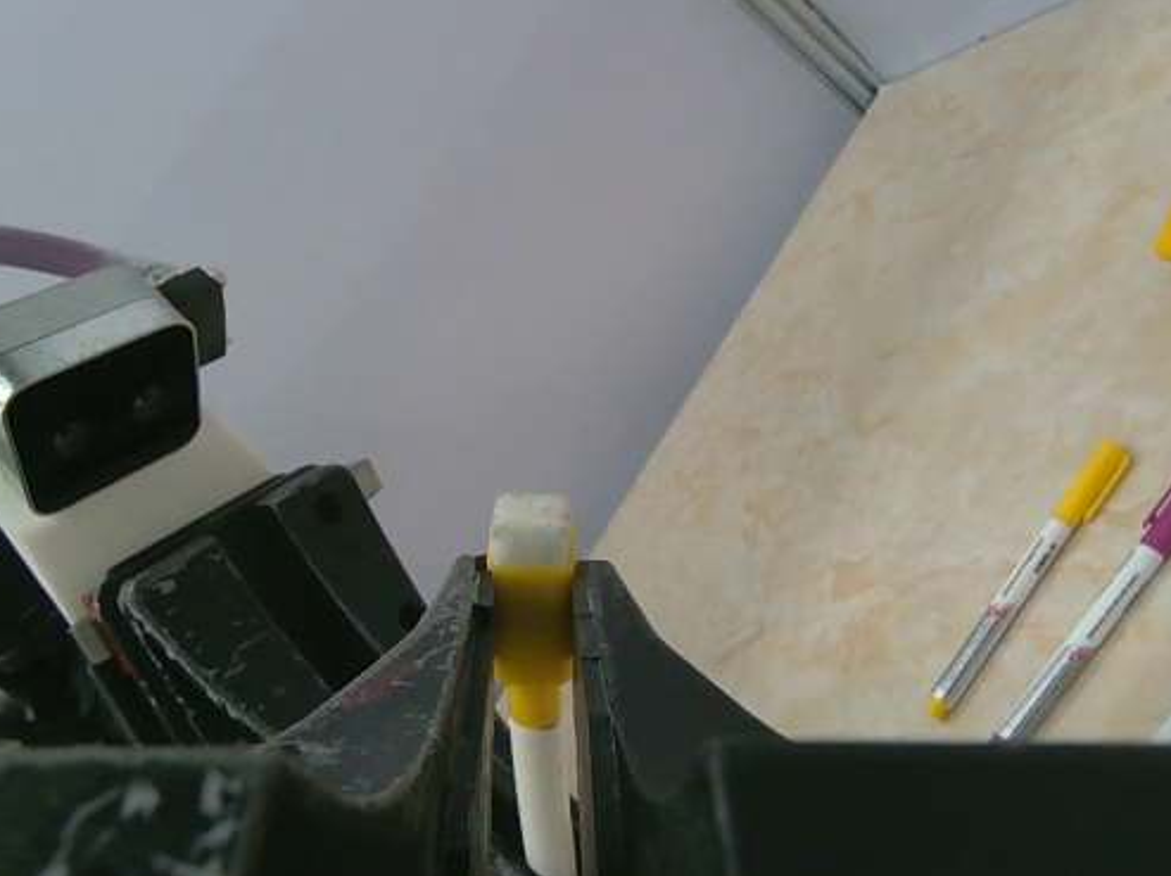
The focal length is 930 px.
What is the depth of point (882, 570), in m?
0.484
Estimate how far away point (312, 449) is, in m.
0.775
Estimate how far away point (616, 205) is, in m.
0.848
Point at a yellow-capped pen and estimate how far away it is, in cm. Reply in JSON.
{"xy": [1105, 468], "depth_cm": 39.2}
